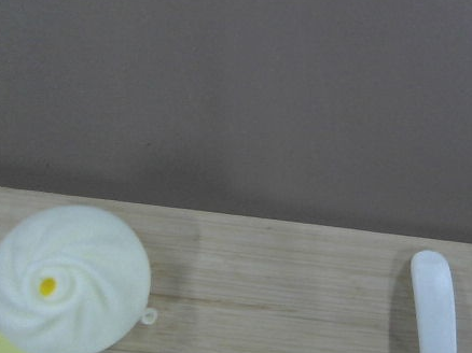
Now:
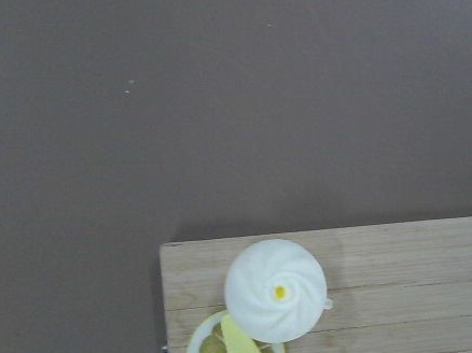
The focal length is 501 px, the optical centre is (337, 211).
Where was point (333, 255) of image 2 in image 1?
[183, 248]
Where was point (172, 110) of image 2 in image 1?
out of view
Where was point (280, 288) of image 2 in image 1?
[50, 281]
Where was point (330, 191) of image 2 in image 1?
[208, 156]
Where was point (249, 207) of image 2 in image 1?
[87, 155]
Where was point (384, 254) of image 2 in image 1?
[256, 262]
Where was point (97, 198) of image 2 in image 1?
out of view
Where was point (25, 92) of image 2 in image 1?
out of view
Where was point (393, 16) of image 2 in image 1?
out of view
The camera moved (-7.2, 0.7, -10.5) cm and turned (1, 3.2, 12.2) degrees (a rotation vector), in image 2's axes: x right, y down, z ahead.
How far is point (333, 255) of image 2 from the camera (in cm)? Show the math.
In image 1: (183, 248)
Lens distortion: small
Corrected for the turn = (183, 248) rotated by (-1, -3.2, -12.2) degrees = (164, 293)
Disparity in x = 164 - 333 = -169 px
Pixels from centre = 164 - 337 = -173 px
Depth = (focal length * move right - pixels from centre * move ahead) / disparity = (501 * (-7.2) - (-173) * (-10.5)) / (-169) = (-3607.2 - 1816.5) / (-169) = -5423.7 / (-169) = 32.1 cm
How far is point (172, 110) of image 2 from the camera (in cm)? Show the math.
In image 1: out of view, so can't triangulate
Estimated depth ~ 32.8 cm
